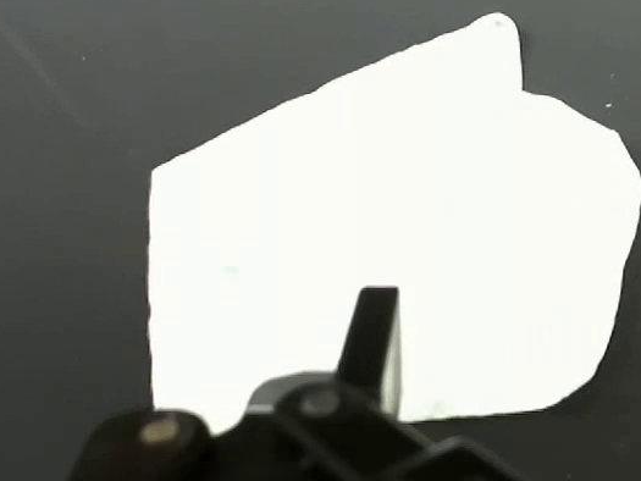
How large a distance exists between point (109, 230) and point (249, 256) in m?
0.073

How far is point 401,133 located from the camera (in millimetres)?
388

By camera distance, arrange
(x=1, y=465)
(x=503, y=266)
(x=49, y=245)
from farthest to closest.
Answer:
(x=1, y=465) > (x=49, y=245) > (x=503, y=266)

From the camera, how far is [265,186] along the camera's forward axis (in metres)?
0.411

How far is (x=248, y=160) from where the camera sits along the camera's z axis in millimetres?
406

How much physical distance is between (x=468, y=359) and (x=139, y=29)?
0.210m

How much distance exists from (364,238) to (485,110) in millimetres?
77

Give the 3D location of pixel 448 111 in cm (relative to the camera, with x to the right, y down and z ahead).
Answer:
(5.5, -5.5, 38.0)

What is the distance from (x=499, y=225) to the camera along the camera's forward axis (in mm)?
368

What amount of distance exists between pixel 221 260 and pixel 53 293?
0.300ft

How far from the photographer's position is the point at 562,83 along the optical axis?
38.3 cm

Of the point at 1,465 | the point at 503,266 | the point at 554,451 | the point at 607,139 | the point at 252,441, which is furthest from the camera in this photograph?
the point at 1,465

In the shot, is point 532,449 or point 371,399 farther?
point 532,449

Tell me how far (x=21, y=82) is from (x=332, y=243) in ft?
0.543

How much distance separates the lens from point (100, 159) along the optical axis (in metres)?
0.443

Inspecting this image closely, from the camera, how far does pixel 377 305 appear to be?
0.475 feet

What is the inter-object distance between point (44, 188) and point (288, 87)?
12.8cm

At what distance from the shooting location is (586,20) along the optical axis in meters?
0.375

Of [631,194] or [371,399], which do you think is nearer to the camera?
[371,399]

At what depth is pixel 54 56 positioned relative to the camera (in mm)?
438

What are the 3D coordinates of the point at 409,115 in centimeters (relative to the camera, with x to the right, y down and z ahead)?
(3.9, -5.4, 38.7)

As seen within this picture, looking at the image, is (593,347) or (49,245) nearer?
(593,347)

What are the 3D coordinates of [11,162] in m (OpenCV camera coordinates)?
(-0.142, -0.037, 0.454)
